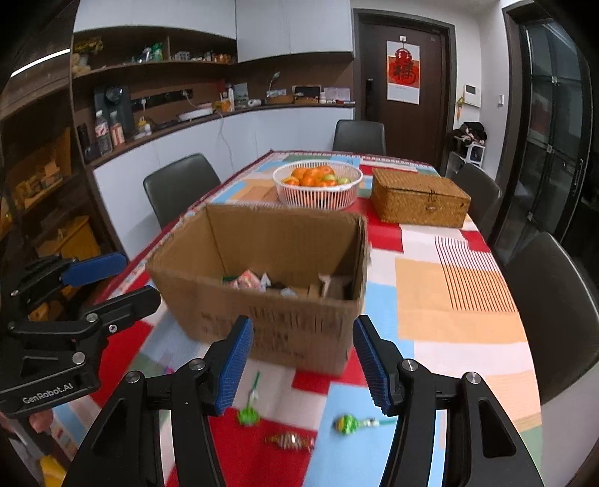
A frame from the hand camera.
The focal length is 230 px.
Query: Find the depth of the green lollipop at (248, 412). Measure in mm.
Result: 210mm
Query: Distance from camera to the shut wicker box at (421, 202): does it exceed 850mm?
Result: no
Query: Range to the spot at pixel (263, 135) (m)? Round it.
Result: 1.89m
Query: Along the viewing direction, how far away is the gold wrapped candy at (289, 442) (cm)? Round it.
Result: 19cm
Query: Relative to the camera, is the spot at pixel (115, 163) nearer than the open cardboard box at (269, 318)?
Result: no
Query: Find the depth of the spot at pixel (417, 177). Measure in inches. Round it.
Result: 22in
